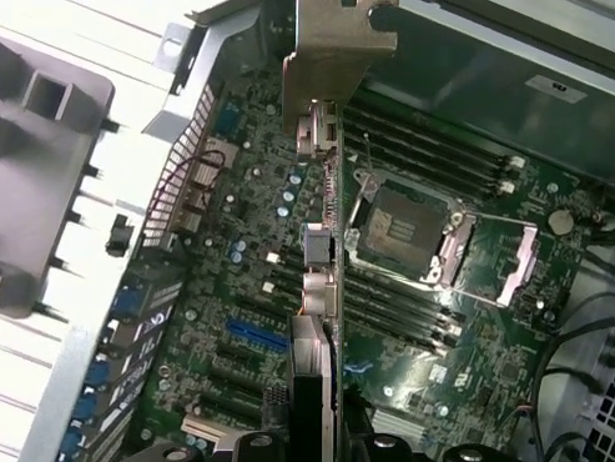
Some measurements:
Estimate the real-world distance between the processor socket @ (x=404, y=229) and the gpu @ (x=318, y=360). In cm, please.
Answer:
26.1
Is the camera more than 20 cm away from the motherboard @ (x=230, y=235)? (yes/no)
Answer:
yes
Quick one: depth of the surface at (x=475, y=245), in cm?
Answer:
38.6
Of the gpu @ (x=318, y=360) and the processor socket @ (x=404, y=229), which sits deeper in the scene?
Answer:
processor socket
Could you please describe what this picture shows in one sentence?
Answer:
A gripper holds an expansion card, seen edge-on, above a green motherboard inside an open metal computer case.
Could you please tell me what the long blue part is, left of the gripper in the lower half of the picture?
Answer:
It is a blue expansion slot.
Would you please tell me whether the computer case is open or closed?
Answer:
The case is open, with its insides exposed.
